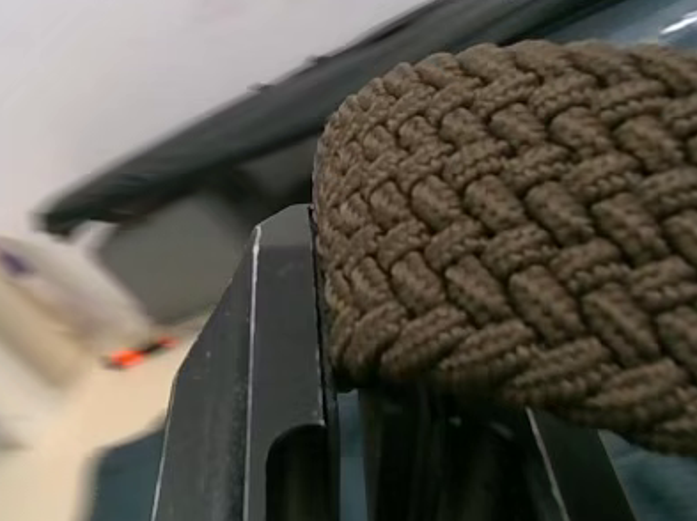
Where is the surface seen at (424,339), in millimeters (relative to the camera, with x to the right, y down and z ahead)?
(7, 7, 62)

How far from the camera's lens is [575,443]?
0.065m

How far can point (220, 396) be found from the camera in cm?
6.4

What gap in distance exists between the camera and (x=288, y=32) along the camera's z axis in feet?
2.125

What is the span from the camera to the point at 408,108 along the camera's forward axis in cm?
7.1

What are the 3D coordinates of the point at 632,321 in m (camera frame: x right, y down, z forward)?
(0.024, 0.005, 0.060)

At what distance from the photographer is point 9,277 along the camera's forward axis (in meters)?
0.815

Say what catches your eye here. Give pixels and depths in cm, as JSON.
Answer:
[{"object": "braided belt", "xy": [602, 238], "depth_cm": 6.1}]

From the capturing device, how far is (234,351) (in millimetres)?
67

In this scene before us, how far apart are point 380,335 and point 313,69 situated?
587mm

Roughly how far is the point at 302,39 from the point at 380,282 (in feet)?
2.050

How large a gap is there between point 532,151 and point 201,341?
36 millimetres

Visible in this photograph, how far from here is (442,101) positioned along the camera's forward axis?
69mm

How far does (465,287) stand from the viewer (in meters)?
0.062

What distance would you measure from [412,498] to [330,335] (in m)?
0.019
